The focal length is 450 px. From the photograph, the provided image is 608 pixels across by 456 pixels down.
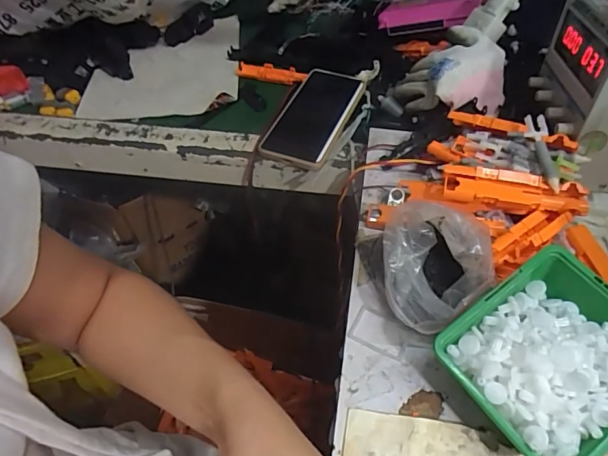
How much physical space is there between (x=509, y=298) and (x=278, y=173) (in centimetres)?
29.5

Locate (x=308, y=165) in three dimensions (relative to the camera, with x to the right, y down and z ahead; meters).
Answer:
(0.005, -0.069, 0.492)

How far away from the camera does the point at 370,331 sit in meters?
0.355

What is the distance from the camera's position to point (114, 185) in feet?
3.173

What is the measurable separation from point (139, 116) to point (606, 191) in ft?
1.731

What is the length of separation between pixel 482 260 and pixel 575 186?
0.114 m

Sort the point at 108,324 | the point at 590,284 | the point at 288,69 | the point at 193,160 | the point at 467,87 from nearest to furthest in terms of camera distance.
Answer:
the point at 590,284, the point at 108,324, the point at 467,87, the point at 193,160, the point at 288,69

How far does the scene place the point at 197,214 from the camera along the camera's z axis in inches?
41.11

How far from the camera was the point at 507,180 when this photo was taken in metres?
0.378

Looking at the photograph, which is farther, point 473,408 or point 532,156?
point 532,156

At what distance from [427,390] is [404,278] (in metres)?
0.083

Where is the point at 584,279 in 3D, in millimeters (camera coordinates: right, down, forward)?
(199, 37, 310)

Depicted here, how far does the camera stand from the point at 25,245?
0.281 m

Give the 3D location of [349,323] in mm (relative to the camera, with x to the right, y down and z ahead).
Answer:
(36, 76, 358)

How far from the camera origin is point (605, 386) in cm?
27.5

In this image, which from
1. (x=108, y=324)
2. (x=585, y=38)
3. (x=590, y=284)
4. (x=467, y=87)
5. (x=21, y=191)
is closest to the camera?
(x=21, y=191)

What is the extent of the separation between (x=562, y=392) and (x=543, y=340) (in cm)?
3.3

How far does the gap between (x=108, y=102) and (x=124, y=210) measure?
0.363 metres

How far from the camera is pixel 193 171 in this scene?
0.540 meters

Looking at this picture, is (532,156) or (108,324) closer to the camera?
(108,324)

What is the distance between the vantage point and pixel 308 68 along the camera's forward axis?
0.622m

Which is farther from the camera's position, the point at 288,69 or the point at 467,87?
the point at 288,69

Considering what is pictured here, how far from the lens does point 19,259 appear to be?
27.5cm
